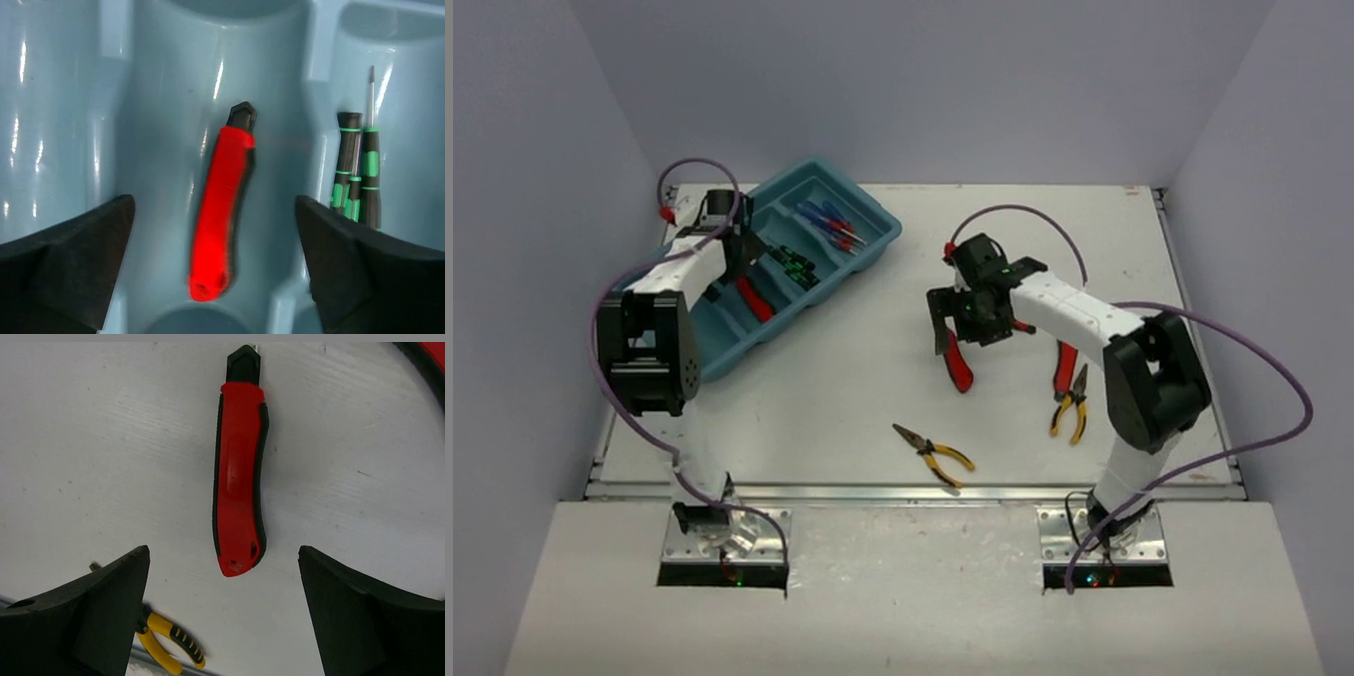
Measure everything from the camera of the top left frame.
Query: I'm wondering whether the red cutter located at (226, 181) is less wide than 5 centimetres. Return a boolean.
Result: true
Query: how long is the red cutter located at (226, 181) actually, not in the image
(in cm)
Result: 15.8 centimetres
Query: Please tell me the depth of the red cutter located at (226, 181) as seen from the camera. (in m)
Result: 0.205 metres
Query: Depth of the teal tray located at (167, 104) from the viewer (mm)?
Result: 194 millimetres
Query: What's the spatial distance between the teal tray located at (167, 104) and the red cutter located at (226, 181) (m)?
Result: 0.071 metres
